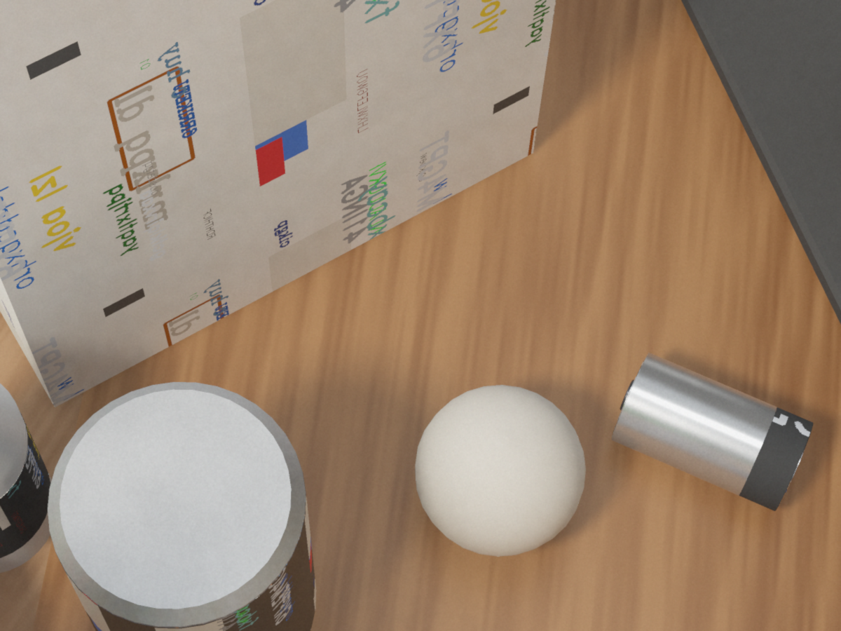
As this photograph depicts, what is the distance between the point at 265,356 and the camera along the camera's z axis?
0.691 m

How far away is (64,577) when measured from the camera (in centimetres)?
65.7

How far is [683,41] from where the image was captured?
748 mm

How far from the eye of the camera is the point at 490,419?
62.4cm

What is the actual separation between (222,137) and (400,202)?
0.405 ft

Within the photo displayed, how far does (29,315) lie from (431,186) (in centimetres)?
16.1

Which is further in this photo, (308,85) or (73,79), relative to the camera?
(308,85)

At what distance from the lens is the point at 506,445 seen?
0.619 m

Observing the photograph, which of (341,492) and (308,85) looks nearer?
(308,85)

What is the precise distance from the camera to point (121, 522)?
0.550 m

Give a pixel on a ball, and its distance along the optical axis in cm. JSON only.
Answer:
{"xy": [500, 470], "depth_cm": 61.7}

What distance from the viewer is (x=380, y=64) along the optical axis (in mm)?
603

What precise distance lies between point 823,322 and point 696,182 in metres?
0.071

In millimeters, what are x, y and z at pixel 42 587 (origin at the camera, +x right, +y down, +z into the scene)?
(-128, 92, 655)

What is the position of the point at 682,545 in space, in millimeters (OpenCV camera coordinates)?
(90, 79, 665)

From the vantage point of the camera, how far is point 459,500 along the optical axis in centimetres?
62.2

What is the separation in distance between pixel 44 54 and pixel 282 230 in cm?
17.6

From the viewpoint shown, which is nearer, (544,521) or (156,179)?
(156,179)
